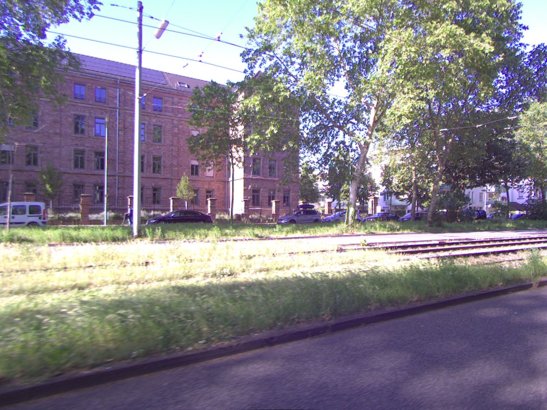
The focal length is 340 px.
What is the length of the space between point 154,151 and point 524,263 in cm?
4178

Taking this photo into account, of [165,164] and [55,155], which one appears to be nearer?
[55,155]

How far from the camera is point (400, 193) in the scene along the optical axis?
58658 mm

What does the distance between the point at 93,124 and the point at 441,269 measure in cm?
4246

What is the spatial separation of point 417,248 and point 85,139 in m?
38.9

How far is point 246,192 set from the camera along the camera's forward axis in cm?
4287

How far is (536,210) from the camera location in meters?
45.2

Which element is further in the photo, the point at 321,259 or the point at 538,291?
the point at 321,259

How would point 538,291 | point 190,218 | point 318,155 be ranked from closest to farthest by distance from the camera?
point 538,291 → point 190,218 → point 318,155

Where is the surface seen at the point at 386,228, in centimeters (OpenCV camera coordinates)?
(842, 165, 2482)

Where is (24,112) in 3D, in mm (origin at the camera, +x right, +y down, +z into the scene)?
(-14699, -5227, 20296)

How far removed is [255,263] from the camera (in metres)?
7.83

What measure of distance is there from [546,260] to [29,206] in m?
25.0

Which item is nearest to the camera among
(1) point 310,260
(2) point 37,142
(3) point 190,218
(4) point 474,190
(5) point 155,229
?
(1) point 310,260

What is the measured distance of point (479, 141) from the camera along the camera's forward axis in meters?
36.8

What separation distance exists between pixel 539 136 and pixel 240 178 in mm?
43961

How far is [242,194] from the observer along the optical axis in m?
42.5

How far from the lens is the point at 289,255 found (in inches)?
360

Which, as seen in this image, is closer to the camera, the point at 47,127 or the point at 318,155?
the point at 318,155

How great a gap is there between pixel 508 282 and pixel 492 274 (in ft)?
1.03

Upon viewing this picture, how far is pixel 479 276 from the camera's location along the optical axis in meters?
6.12

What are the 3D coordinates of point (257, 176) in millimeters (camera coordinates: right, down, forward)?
(-1978, -3554, 43647)

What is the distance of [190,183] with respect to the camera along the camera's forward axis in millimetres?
39317
